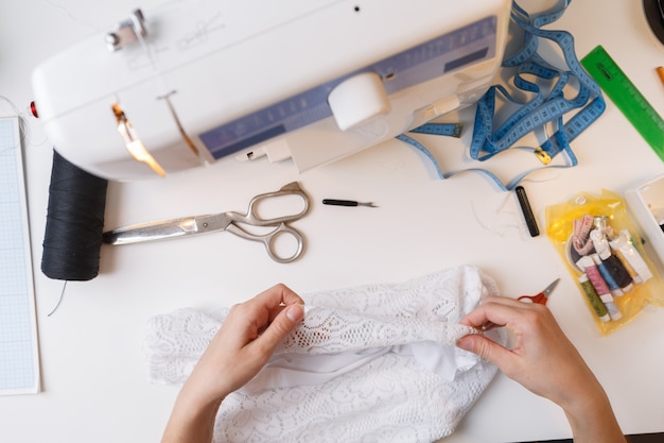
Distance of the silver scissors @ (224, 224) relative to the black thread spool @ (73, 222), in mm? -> 163
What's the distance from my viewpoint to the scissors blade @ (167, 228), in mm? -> 749
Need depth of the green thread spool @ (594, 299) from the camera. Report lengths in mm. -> 757
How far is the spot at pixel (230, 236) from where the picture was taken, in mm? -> 765
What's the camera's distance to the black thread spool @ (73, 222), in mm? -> 718
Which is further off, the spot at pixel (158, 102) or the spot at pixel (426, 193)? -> spot at pixel (426, 193)
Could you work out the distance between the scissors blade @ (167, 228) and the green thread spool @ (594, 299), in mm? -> 499
